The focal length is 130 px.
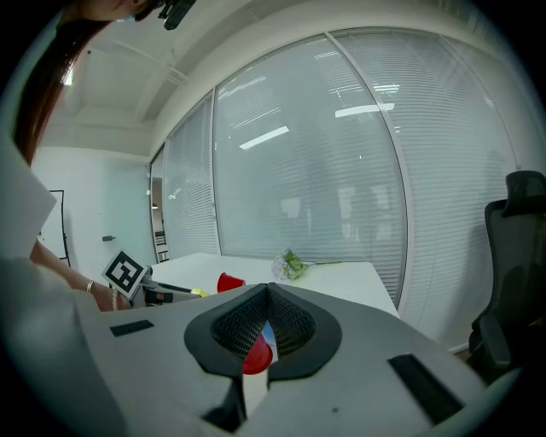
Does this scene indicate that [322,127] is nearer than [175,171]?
Yes

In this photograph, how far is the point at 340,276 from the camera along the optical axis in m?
0.41

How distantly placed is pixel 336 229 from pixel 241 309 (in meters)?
0.57

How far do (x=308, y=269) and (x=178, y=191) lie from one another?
4.529 ft

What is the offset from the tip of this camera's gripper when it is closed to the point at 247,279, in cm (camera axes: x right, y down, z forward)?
(-8.1, 18.9, 37.3)

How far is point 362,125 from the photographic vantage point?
17.18 inches

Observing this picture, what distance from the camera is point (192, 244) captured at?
1070 millimetres

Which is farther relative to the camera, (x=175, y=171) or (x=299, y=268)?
(x=175, y=171)

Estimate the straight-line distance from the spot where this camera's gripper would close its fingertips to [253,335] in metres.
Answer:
0.04

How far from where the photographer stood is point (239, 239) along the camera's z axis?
80.2cm

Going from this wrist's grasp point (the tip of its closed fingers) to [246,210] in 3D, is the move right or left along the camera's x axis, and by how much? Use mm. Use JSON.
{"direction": "left", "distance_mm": 131}

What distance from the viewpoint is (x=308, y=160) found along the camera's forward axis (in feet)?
1.88

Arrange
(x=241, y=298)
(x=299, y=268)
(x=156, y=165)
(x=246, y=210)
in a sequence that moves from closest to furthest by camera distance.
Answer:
(x=241, y=298), (x=299, y=268), (x=246, y=210), (x=156, y=165)

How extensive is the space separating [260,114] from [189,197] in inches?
35.25

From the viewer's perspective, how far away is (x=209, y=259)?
0.78m

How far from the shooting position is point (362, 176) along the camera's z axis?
470mm

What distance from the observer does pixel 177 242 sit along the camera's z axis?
1226 millimetres

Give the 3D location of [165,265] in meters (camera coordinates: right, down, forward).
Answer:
(-0.670, 0.302, 0.661)

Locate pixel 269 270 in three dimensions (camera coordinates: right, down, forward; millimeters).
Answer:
(-4, 231, 543)

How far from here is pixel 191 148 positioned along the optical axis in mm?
1042

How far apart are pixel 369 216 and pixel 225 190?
32.61 inches

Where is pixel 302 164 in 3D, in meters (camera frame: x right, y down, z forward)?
(0.157, -0.263, 0.587)

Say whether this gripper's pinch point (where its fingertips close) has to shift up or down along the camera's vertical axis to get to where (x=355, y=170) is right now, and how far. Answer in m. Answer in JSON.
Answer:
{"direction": "up", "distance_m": 0.263}

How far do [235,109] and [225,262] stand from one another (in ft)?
3.47

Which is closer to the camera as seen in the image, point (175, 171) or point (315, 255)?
point (315, 255)

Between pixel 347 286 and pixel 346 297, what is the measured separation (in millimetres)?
58

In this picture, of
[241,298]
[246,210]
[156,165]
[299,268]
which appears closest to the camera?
[241,298]
